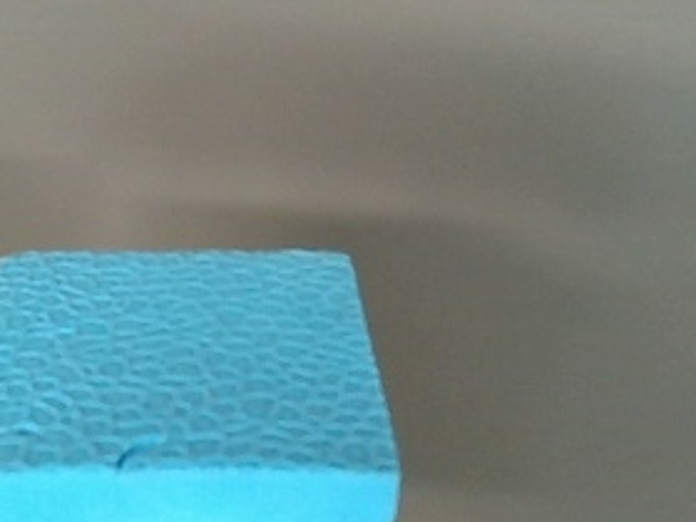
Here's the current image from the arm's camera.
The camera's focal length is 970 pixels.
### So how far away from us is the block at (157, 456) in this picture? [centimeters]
about 11.3 cm

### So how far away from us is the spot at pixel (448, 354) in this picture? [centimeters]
about 29.2 cm

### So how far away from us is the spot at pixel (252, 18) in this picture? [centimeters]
about 25.1 cm

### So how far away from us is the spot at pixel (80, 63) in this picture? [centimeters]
about 24.9 cm

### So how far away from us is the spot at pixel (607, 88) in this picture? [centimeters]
about 27.0 cm

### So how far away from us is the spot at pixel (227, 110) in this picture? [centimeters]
about 25.9 cm

